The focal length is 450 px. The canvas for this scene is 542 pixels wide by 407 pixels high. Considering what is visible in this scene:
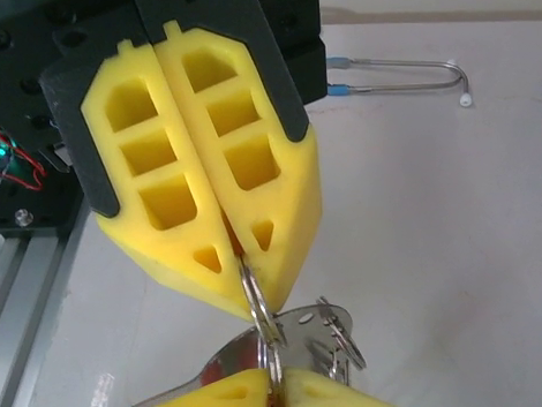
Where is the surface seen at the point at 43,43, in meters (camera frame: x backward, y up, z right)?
(-0.113, 0.039, -0.056)

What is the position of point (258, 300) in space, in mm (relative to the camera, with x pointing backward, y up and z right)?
(-93, -20, -2)

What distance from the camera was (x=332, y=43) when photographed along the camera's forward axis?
22.43 inches

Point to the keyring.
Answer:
(261, 304)

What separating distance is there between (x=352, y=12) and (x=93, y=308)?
543mm

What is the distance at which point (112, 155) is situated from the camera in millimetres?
98

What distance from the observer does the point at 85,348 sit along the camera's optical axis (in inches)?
11.14

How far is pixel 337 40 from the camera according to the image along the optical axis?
0.574 m

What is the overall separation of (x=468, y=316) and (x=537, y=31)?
46.8 centimetres

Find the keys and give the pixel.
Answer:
[320, 333]

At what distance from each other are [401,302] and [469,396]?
0.071 m

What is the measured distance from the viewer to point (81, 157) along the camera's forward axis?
9.9cm

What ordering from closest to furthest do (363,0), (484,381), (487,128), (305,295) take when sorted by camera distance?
(484,381)
(305,295)
(487,128)
(363,0)

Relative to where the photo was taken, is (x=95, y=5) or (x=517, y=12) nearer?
(x=95, y=5)

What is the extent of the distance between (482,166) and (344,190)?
5.15 inches

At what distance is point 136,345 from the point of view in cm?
28.5

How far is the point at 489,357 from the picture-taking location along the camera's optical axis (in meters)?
0.276

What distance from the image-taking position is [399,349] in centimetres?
28.1

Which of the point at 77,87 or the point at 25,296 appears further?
the point at 25,296
